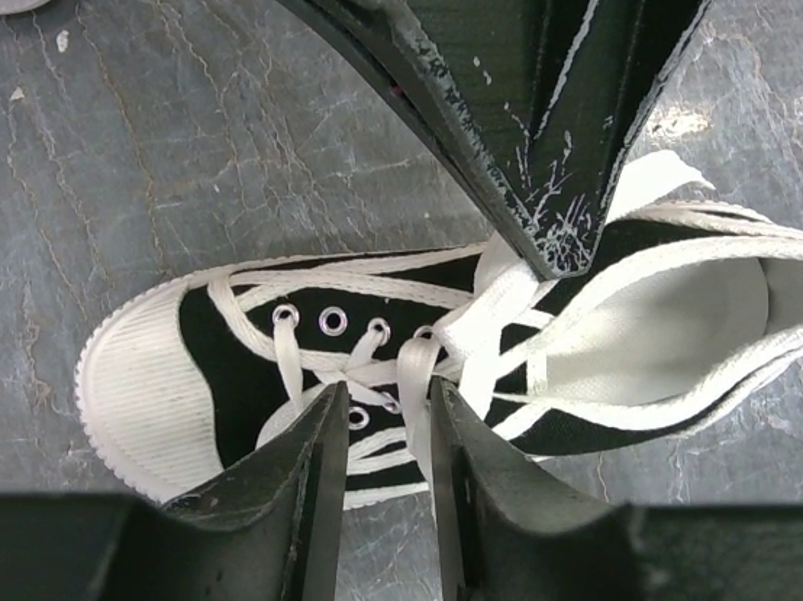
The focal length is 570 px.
1. Give the straight-line distance between the shoe at (700, 297) and the tool tip. Give it in cm. Answer in JSON.
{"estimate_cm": 11.7}
